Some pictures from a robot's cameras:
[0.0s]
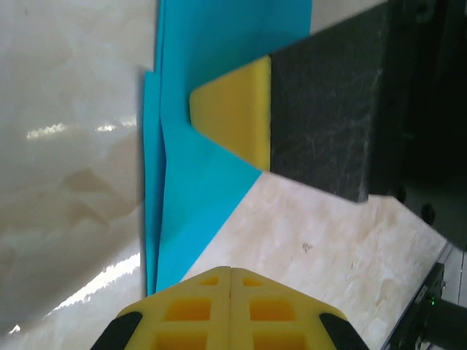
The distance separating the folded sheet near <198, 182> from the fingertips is 45 mm.
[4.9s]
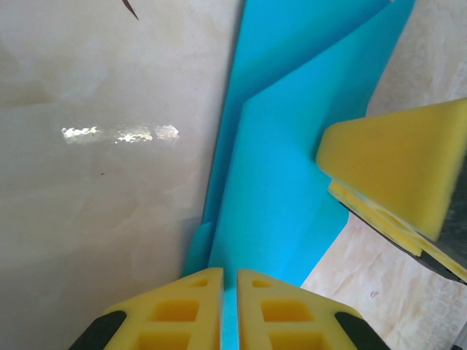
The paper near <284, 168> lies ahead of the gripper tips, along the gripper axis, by 35 mm.
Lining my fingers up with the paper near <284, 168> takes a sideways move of 21 mm to the right.
